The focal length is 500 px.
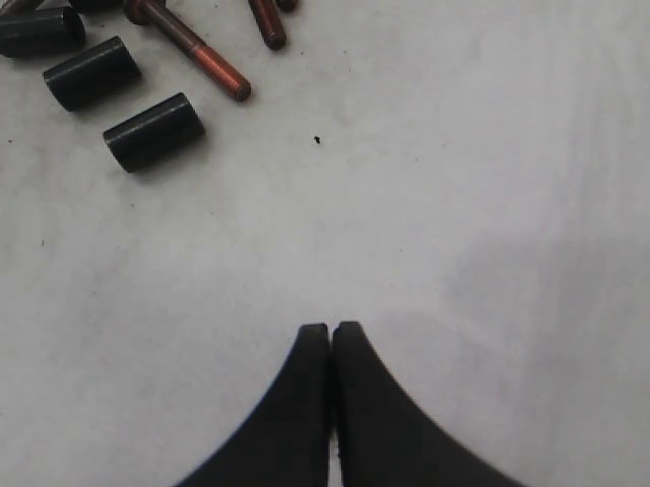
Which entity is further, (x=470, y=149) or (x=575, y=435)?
(x=470, y=149)

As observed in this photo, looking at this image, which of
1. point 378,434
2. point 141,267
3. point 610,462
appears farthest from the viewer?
point 141,267

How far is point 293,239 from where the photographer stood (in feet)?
0.590

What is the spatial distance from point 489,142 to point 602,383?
0.292 ft

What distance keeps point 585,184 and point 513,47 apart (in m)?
0.066

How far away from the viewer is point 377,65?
0.680 feet

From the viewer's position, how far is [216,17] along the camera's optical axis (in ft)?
0.746

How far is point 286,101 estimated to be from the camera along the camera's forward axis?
205 mm

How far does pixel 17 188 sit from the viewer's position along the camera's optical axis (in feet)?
0.660

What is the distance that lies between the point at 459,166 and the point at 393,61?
0.184 feet

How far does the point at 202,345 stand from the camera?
168 millimetres

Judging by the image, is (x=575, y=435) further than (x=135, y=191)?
No

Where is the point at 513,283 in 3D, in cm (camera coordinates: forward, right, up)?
(16.5, 6.0, -2.0)

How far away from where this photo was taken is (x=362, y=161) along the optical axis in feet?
0.622

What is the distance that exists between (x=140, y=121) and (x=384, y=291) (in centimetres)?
10.9

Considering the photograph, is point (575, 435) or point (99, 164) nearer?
point (575, 435)

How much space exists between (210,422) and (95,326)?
2.13 inches

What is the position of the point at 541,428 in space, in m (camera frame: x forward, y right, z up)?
(0.147, 0.062, -0.061)

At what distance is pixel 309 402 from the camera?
0.282 feet

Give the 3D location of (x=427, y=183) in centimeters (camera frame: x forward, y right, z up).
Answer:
(18.3, 3.5, 1.4)

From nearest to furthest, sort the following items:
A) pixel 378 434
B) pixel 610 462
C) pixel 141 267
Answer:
pixel 378 434, pixel 610 462, pixel 141 267

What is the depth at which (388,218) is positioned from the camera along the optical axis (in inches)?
7.05

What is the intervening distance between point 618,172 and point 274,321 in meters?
0.130
